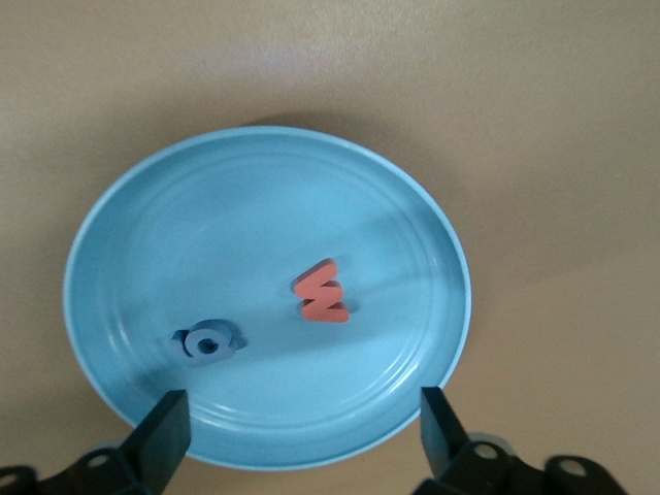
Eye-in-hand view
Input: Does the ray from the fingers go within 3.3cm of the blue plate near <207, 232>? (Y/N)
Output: N.
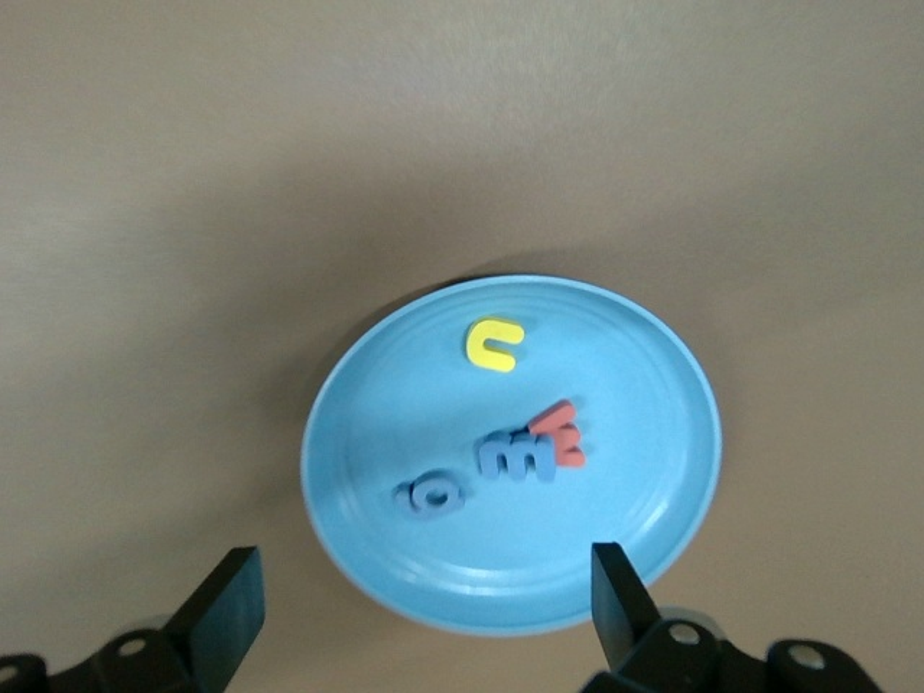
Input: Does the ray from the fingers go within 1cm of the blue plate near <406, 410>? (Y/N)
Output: N.
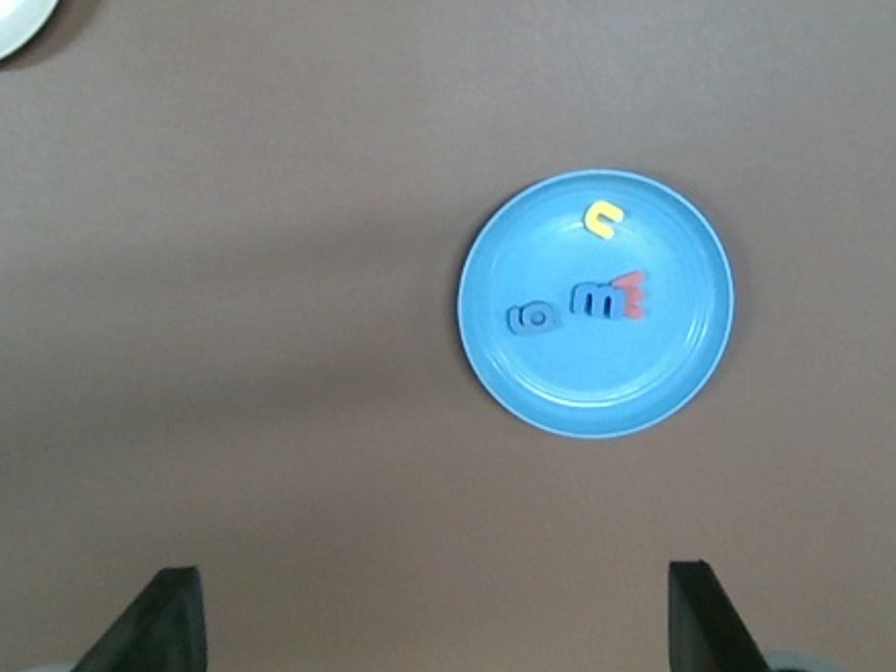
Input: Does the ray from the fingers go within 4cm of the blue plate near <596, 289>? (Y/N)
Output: N.
